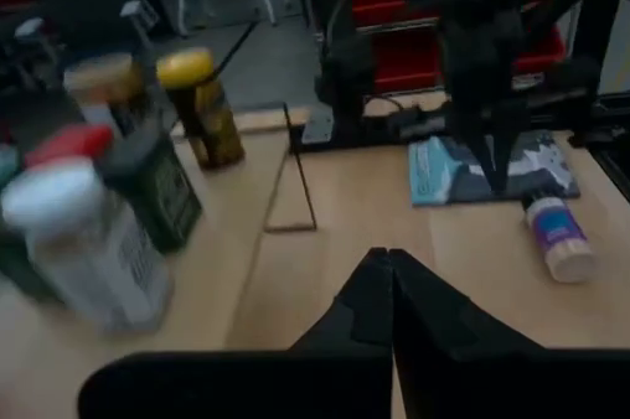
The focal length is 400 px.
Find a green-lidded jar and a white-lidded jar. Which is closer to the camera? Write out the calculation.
Green-lidded jar: pixel (141, 170), depth ≈ 27.1 cm
White-lidded jar: pixel (554, 227), depth ≈ 42.1 cm
Compare the depths: 27.1 < 42.1
Closer to the camera: green-lidded jar
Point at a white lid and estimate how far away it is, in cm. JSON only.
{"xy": [52, 196], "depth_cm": 19.9}
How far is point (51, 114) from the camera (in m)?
3.194
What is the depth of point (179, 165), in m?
0.319
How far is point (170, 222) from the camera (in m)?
0.301
